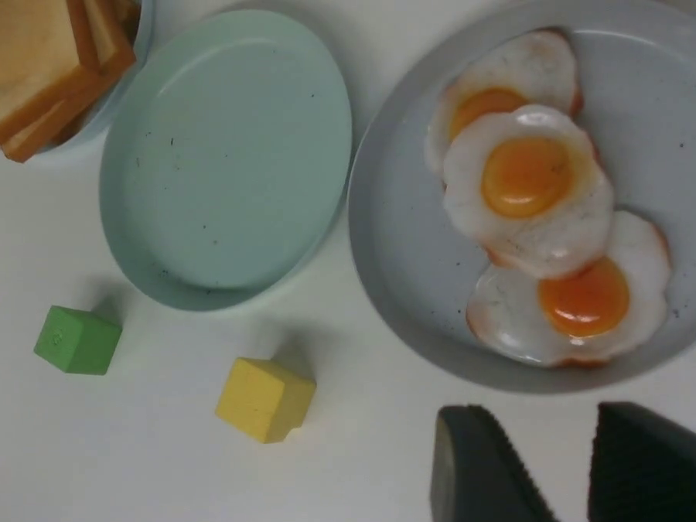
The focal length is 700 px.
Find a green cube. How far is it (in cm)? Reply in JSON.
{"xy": [79, 337], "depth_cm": 44.7}
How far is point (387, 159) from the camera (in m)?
0.38
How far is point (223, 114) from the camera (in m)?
0.45
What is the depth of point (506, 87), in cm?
34.8
